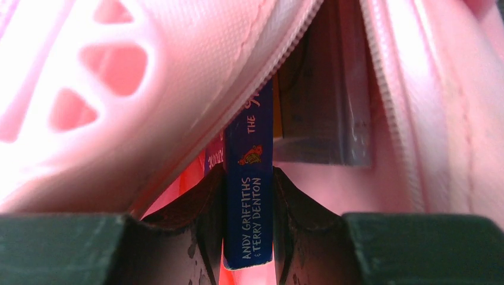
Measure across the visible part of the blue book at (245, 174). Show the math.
Physical size: about 2.2 cm
Endpoints: (227, 174), (272, 174)
Apparent size = 272 - 227 = 45 px
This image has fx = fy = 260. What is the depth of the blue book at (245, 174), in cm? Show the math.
Distance = focal length * physical size / apparent size = 260 * 2.2 / 45 = 12.7 cm
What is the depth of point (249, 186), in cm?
11.9
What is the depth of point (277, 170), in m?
0.130
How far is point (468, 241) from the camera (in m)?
0.033
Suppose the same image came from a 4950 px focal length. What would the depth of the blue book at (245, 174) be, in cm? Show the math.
Distance = focal length * physical size / apparent size = 4950 * 2.2 / 45 = 242.0 cm
